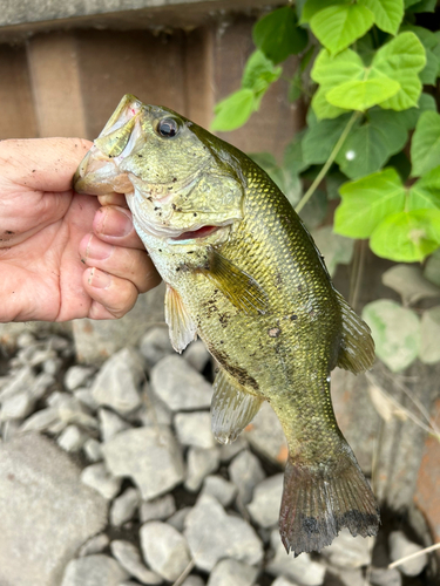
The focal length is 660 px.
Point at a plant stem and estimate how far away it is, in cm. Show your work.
Pixel: (327, 163)
Edges: (297, 212), (359, 111)
Apparent span = √((359 − 297)² + (212 − 111)²) = 119 px
True span ≈ 9.0 cm
Depth = focal length × true span ÷ apparent span = 660 × 9.0 ÷ 119 = 49.9 cm
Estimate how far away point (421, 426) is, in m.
0.65
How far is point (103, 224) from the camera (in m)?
0.43
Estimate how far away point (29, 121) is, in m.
0.69
